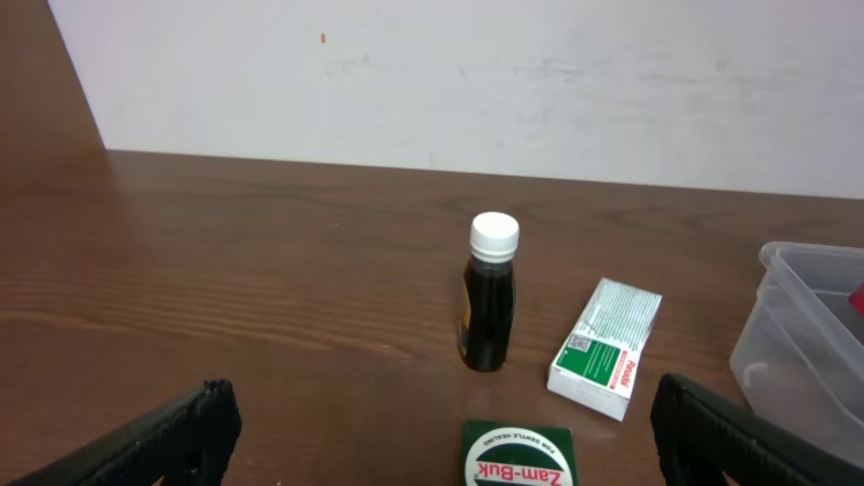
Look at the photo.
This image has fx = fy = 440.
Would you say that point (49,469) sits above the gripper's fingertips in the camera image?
No.
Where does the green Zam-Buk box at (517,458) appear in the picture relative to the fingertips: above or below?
The green Zam-Buk box at (517,458) appears below the fingertips in the picture.
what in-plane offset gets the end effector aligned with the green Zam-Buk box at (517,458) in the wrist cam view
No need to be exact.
You'd go 0.04 metres to the right and 0.13 metres down.
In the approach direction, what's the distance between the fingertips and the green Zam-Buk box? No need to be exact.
Roughly 0.09 metres.
